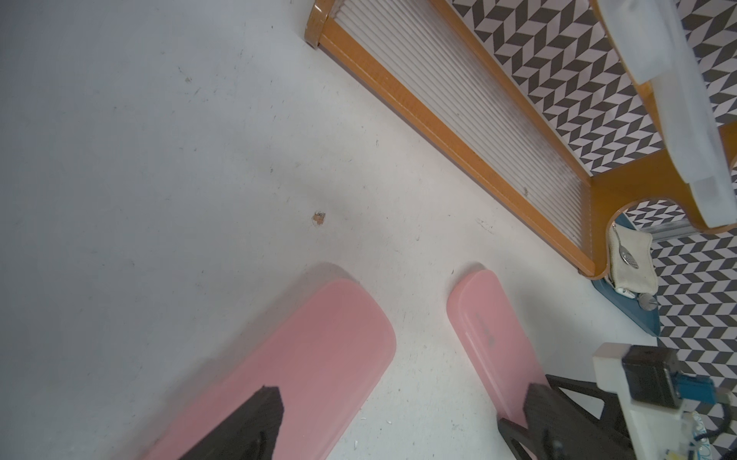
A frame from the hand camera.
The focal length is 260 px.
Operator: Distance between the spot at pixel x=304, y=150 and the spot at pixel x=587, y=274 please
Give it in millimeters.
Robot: 453 millimetres
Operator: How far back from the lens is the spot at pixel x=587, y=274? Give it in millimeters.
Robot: 414 millimetres
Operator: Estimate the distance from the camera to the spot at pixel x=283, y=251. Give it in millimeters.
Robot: 189 millimetres
